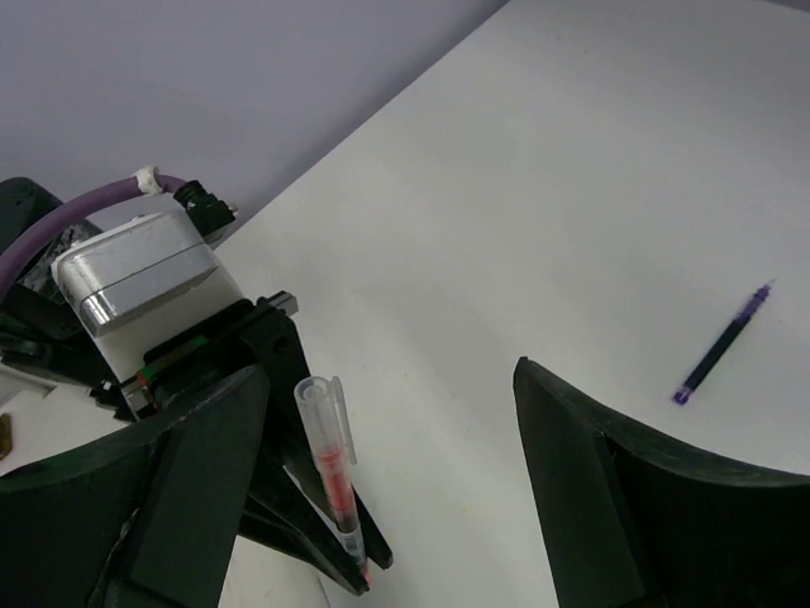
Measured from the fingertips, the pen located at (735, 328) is 34.3 cm away.
